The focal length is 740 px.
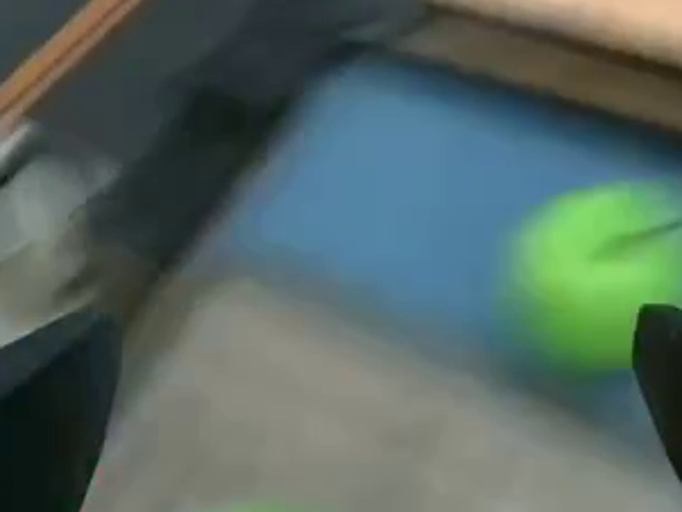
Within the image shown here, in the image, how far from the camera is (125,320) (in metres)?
0.369

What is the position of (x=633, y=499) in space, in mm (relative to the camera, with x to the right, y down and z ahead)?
(119, 99, 309)

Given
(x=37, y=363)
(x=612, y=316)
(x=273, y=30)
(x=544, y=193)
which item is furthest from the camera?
(x=273, y=30)

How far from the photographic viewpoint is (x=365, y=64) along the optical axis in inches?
17.98

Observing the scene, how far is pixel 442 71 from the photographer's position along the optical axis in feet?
1.467

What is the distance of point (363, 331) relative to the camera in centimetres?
35.8

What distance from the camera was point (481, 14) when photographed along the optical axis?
0.467 metres

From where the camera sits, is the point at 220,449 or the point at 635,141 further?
the point at 635,141

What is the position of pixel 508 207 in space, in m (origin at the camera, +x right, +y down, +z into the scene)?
(0.088, -0.026, 0.392)

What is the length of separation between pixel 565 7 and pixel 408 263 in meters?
0.222

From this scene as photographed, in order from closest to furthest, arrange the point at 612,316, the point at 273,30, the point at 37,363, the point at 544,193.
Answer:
the point at 37,363 < the point at 612,316 < the point at 544,193 < the point at 273,30

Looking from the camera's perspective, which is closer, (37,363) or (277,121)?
(37,363)

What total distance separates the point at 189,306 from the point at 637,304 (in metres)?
0.209

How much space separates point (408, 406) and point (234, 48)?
258mm

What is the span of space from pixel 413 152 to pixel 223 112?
11.6 cm

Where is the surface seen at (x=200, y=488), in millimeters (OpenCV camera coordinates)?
(-62, 102, 324)

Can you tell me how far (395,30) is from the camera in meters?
0.459

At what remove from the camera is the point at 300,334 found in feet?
1.182

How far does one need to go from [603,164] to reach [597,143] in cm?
1.5

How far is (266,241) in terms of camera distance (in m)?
0.390

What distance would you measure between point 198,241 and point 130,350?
68 mm

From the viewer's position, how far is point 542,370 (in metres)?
0.342

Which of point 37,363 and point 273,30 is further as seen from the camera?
point 273,30
